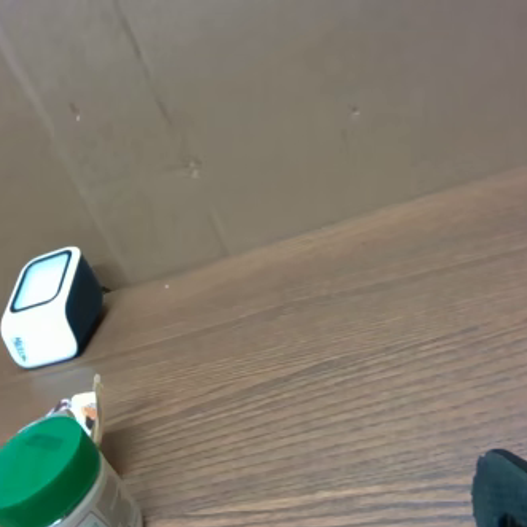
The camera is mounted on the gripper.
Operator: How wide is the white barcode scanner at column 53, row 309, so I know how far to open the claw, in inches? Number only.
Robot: 4.9
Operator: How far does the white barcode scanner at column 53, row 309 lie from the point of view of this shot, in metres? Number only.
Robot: 0.560
